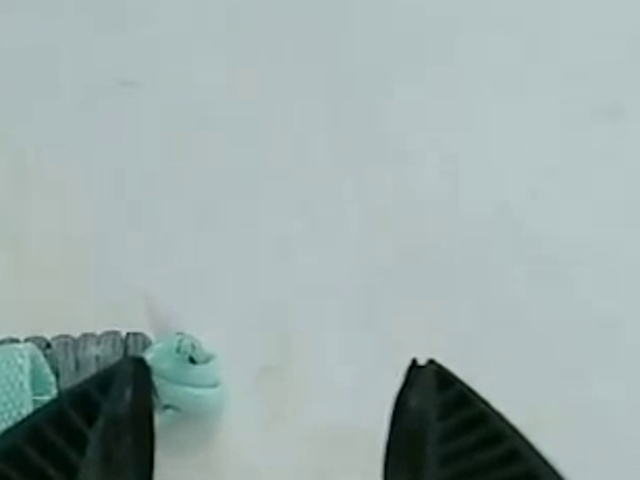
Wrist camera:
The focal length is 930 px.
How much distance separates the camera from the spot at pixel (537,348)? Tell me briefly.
The spot at pixel (537,348) sits 0.215 m from the camera.

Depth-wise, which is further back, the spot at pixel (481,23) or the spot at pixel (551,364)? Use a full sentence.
From the camera's viewpoint, the farther of the spot at pixel (481,23) and the spot at pixel (551,364) is the spot at pixel (481,23).

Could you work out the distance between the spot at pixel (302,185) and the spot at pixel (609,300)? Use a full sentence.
Measured in 3D, the distance from the spot at pixel (302,185) to the spot at pixel (609,300) is 0.076 m.

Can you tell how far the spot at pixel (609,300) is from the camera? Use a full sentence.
The spot at pixel (609,300) appears at a camera distance of 0.222 m.

